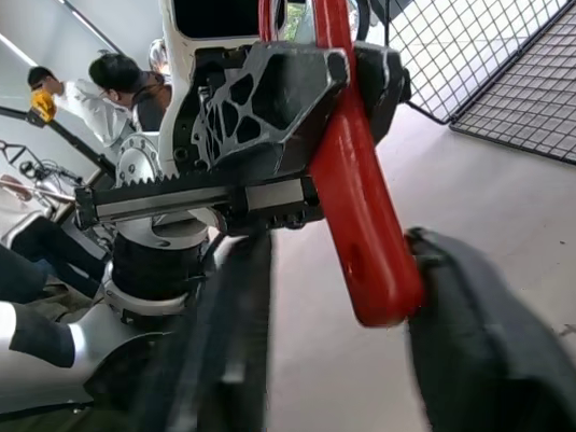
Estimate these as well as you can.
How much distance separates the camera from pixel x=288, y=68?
75 mm
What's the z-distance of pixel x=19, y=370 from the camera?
260 mm
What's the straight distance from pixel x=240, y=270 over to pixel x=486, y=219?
237 mm
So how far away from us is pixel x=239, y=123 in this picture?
89 mm
